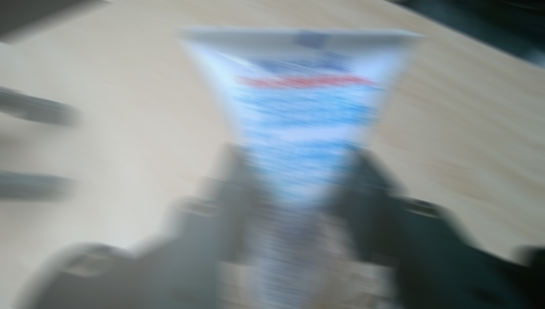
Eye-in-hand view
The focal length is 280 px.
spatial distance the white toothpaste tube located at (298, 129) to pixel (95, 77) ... 31.6 centimetres
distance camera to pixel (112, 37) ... 34.7 centimetres
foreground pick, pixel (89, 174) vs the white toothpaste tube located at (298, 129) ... the white toothpaste tube located at (298, 129)
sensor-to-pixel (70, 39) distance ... 35.2 centimetres
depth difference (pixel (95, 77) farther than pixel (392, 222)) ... 23.5 centimetres
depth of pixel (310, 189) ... 8.5 centimetres
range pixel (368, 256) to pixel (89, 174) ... 24.7 centimetres
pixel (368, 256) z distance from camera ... 8.0 centimetres
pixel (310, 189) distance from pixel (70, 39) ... 40.9 centimetres
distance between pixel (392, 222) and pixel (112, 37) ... 39.4 centimetres
